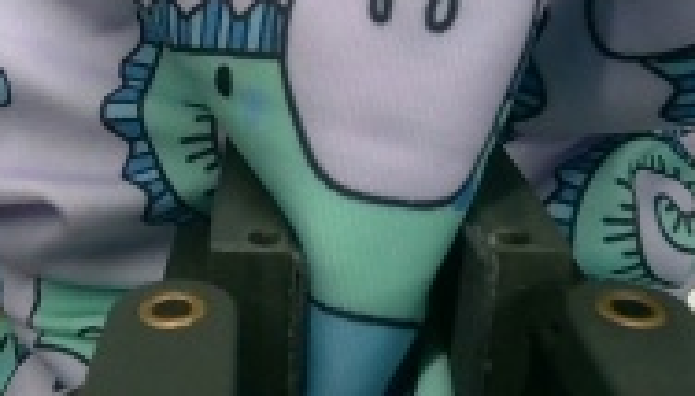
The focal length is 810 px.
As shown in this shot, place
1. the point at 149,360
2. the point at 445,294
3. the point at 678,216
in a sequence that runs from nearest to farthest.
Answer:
the point at 149,360, the point at 445,294, the point at 678,216

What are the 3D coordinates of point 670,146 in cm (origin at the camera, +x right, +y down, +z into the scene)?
(4.2, -0.7, 11.0)

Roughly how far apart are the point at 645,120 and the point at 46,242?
0.076m

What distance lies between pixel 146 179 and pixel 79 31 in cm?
2.0

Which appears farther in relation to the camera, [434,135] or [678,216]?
[678,216]

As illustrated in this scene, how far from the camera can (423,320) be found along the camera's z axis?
0.281ft

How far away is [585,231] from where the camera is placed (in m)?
0.106

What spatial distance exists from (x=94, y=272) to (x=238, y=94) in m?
0.043

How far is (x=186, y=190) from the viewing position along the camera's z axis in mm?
98

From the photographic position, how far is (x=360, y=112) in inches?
3.11

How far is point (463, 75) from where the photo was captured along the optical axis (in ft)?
0.254

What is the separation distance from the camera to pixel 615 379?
6.7cm

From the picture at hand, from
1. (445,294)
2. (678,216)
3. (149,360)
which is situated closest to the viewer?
(149,360)

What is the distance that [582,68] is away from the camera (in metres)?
0.093

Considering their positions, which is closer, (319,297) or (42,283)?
(319,297)

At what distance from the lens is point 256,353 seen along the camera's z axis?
80 millimetres

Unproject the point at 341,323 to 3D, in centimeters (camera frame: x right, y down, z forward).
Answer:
(-0.1, 1.2, 8.2)

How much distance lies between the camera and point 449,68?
0.077 meters

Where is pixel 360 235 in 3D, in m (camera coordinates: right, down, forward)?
(0.001, 0.004, 0.081)

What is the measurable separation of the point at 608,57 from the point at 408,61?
2.7cm

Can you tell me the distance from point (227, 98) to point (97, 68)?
22 mm
